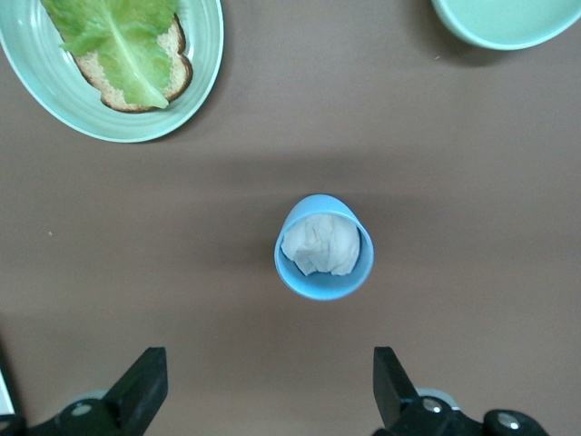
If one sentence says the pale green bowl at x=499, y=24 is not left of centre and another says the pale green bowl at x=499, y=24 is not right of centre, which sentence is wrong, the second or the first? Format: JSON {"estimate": "the second"}
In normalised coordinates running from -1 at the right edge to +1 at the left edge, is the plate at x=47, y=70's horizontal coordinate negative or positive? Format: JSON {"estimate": "positive"}
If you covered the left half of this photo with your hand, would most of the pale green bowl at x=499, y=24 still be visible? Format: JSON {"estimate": "yes"}
